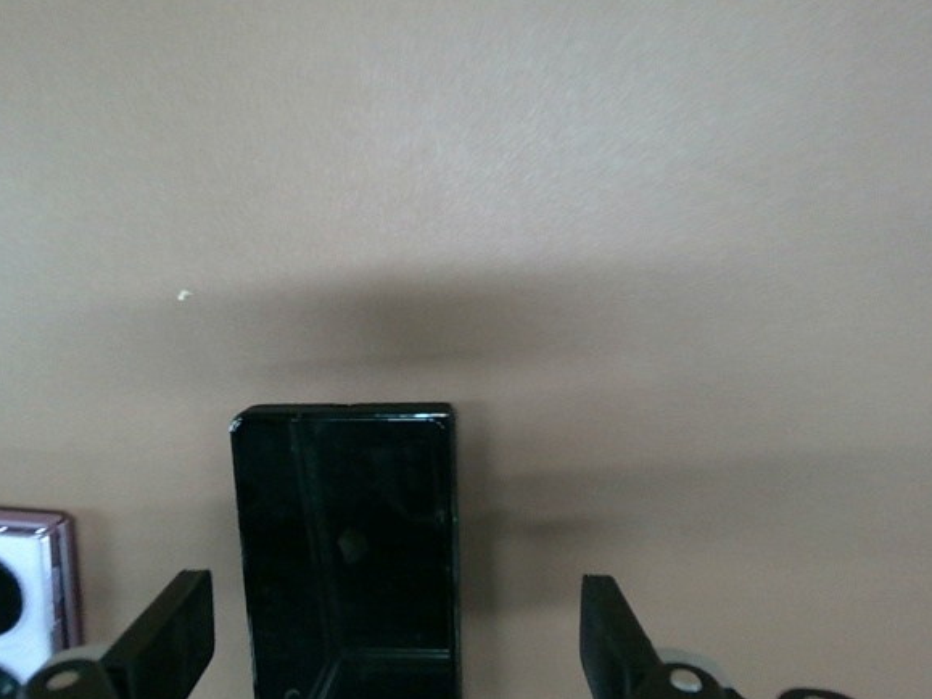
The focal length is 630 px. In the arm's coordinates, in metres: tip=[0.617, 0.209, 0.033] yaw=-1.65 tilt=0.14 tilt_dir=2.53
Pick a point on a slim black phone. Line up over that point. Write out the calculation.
Slim black phone: pixel (345, 488)
Where the gripper would land: (411, 533)
Error right in the image ~ -0.020 m
Error up in the image ~ 0.014 m
Image right, in the arm's axes = (cos(yaw), sin(yaw)) = (cos(-1.65), sin(-1.65)) = (-0.079, -0.997)
Image up, in the arm's axes = (-sin(yaw), cos(yaw)) = (0.997, -0.079)
Move = error right * image right + error up * image up = -0.020 * (-0.079, -0.997) + 0.014 * (0.997, -0.079) = (0.016, 0.019) m
Goal = tip + move = (0.617, 0.209) + (0.016, 0.019) = (0.633, 0.228) m
Distance to move = sqrt(0.016**2 + 0.019**2) = 0.025 m
Already lined up (within 0.02 m)? 0.025 >= 0.02, so no
